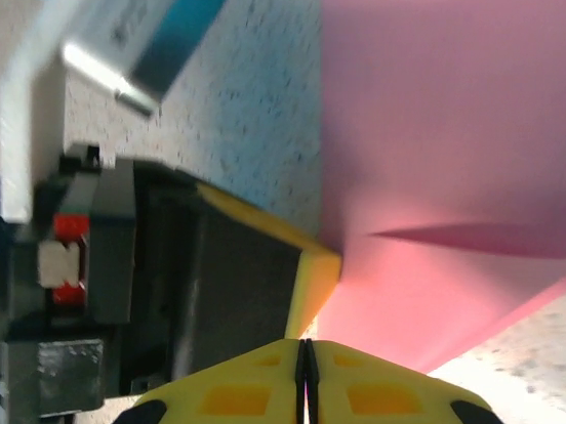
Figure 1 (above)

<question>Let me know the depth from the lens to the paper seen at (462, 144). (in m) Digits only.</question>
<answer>0.125</answer>
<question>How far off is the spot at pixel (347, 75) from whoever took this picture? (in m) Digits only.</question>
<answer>0.151</answer>
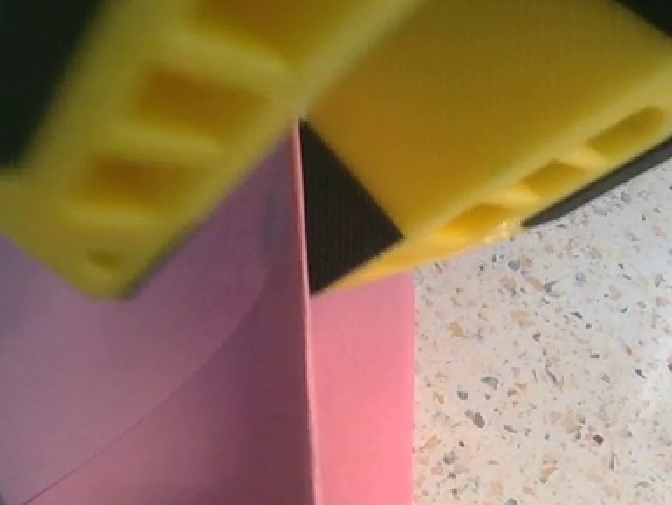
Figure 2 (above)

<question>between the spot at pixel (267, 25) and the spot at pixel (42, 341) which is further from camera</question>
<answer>spot at pixel (42, 341)</answer>
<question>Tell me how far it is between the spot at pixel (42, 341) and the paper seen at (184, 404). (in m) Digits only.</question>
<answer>0.030</answer>
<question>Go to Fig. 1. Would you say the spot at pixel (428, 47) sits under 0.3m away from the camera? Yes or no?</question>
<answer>yes</answer>
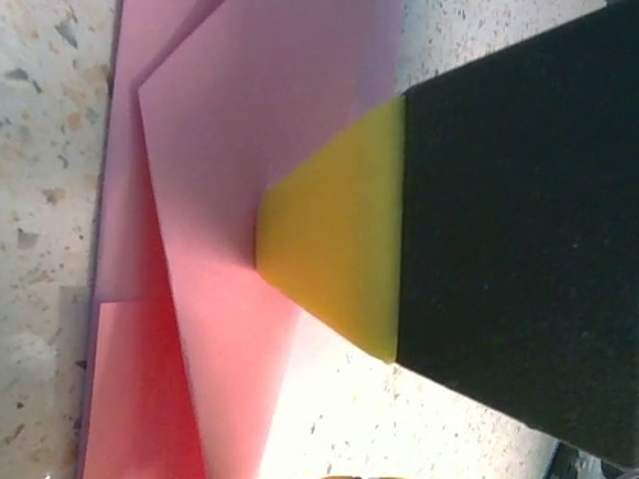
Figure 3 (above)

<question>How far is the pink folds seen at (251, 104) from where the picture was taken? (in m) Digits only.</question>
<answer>0.123</answer>
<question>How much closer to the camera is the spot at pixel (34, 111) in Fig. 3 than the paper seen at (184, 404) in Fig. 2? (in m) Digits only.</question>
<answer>0.042</answer>
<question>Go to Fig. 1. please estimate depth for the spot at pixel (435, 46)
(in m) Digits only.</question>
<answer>0.128</answer>
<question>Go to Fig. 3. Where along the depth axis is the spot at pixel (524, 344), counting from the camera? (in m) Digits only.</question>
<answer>0.071</answer>
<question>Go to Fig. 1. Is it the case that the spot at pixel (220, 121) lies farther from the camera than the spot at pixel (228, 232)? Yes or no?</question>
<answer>yes</answer>
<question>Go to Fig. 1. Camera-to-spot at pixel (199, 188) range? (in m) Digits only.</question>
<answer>0.131</answer>
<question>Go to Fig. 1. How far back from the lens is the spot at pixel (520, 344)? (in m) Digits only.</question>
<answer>0.118</answer>
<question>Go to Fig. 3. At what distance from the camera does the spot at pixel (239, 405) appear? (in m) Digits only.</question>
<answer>0.123</answer>
